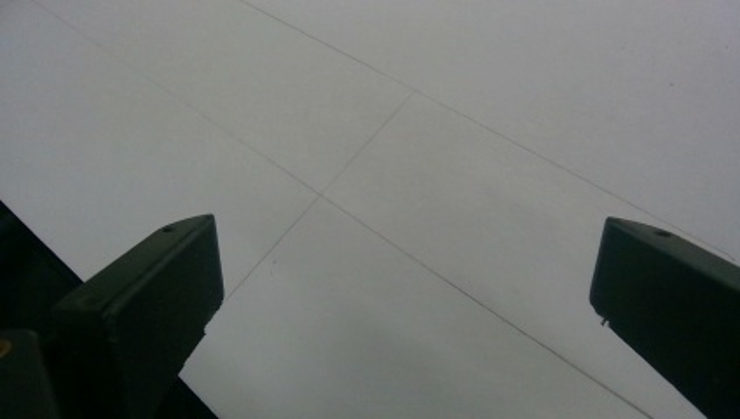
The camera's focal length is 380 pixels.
Tell me the distance from the camera to pixel (267, 70). Report lengths in cm.

I'd estimate 25.2cm.

Check whether the distance from the camera to pixel (616, 341) exceeds 30cm. (yes/no)

no

Figure out whether pixel (60, 271) or pixel (95, 112) is nearer the camera.

Pixel (60, 271).

Which is at a greater distance from the camera, pixel (360, 229) or pixel (540, 53)?

My answer is pixel (540, 53).

What depth would a depth sensor at the camera report for pixel (250, 213) (cm)?

Roughly 20.7cm.

